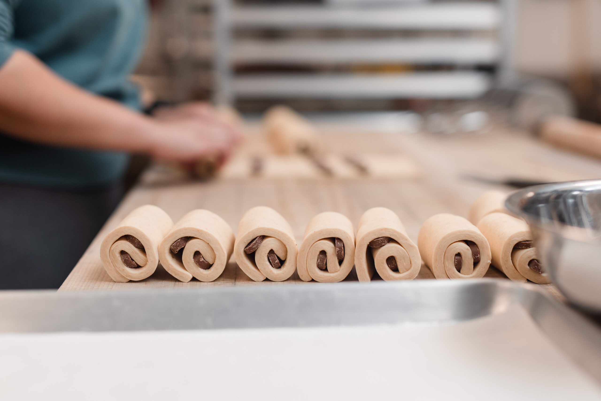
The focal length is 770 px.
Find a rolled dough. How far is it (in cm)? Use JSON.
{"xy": [199, 241], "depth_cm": 57.8}
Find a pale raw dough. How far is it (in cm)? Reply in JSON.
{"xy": [146, 234], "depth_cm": 57.3}
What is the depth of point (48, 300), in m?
0.514
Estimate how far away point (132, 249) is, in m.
0.573
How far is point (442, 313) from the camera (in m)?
0.523
